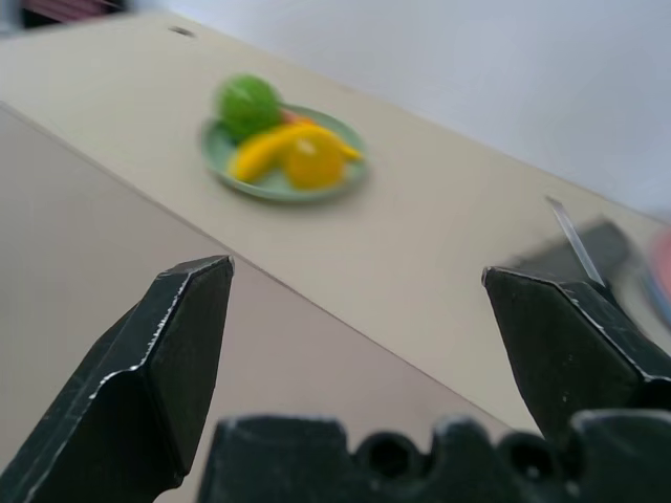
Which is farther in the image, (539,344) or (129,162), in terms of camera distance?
(129,162)

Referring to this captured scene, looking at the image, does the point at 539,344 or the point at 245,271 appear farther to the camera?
the point at 245,271

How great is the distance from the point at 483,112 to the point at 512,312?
582mm

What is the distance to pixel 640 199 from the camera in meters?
0.543

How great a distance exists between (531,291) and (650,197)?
593 millimetres

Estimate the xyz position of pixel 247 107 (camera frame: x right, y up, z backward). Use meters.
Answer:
(-0.095, 0.161, -0.468)

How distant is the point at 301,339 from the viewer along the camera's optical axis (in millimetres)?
335

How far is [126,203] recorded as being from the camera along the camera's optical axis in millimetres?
420

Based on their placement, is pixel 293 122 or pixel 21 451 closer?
pixel 21 451

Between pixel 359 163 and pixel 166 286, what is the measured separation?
0.414 m

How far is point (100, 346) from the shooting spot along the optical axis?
0.201 feet

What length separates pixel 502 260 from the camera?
17.22 inches

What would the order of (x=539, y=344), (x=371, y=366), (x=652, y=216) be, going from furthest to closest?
1. (x=652, y=216)
2. (x=371, y=366)
3. (x=539, y=344)

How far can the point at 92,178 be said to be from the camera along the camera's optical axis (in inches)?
17.34

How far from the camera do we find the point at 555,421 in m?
0.075

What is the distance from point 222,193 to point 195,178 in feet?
0.132

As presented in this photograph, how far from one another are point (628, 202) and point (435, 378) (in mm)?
424

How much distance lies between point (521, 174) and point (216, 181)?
1.379 feet

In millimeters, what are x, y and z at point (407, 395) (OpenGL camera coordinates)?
(57, -110, -313)

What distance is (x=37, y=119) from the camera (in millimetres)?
505

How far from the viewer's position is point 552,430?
76 mm

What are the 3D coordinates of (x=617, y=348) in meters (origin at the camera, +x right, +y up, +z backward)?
(0.043, -0.015, -0.062)

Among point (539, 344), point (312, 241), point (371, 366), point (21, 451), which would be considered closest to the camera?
point (21, 451)
